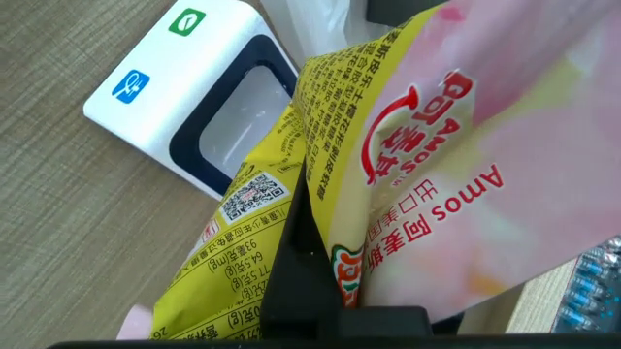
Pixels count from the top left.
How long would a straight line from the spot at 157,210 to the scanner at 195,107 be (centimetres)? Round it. roughly 11 centimetres
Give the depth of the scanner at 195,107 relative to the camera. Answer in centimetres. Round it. The depth is 15 centimetres.
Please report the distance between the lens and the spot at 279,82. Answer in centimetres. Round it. About 18 centimetres from the camera.
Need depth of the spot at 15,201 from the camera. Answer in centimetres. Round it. The camera is 16 centimetres from the spot at 15,201.
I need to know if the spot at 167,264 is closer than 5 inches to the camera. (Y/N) N
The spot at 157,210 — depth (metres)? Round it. It's about 0.22 metres away.
